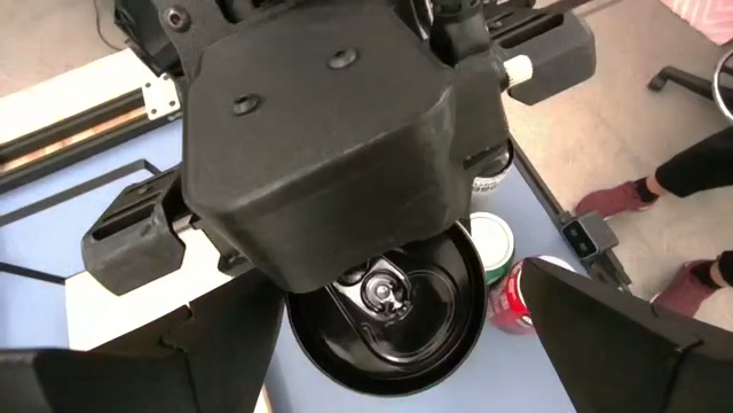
<question>How far is the black-topped can @ (389, 301) from my fingertips, in centimetres? Leave out the unit.</question>
<answer>1.0</answer>
